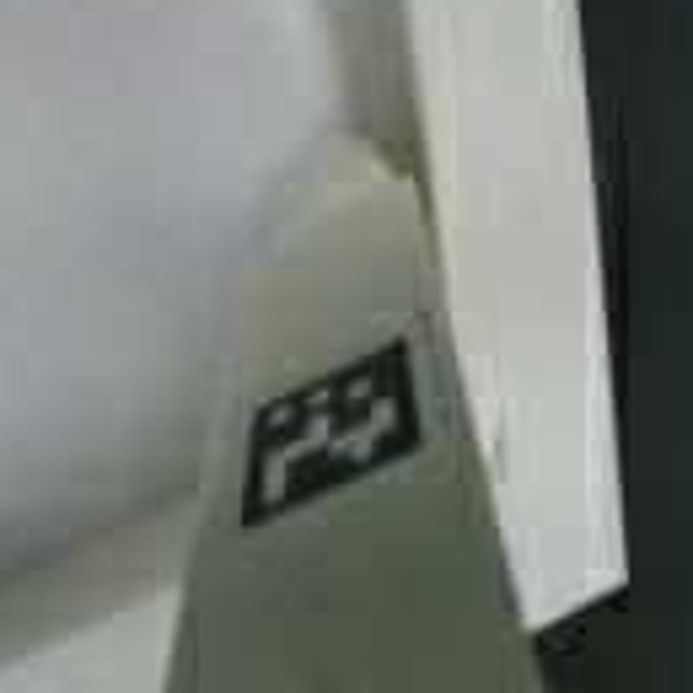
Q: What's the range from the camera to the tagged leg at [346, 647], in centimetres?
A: 7.5 cm
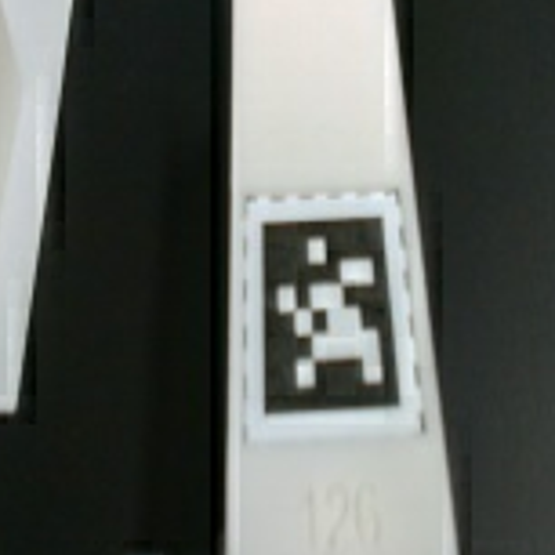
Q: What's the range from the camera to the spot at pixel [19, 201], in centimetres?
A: 13.0 cm
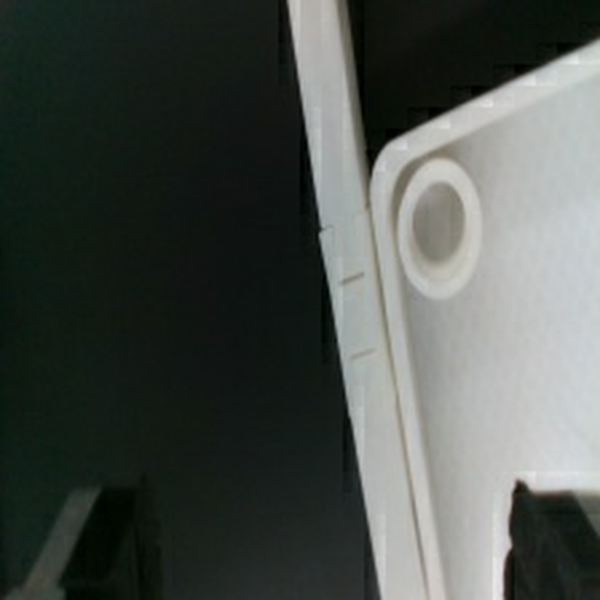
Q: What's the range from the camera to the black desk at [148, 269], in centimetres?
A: 25.1 cm
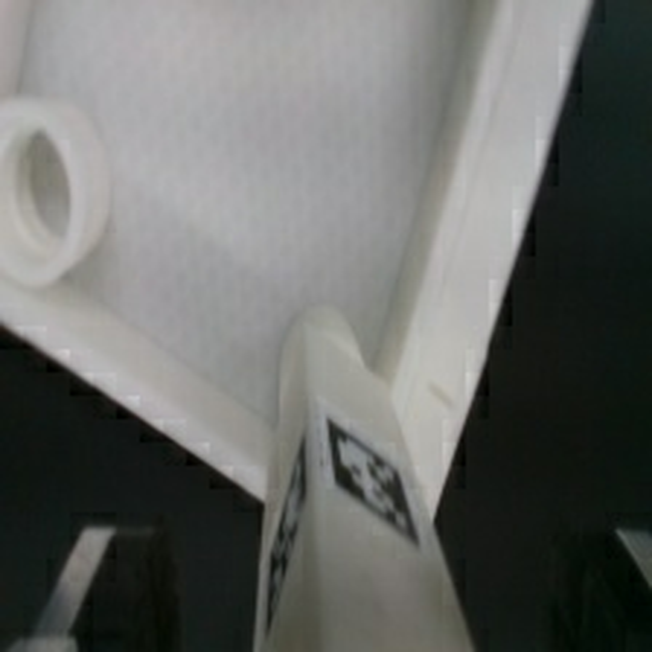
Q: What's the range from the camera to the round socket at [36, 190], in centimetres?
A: 16.4 cm
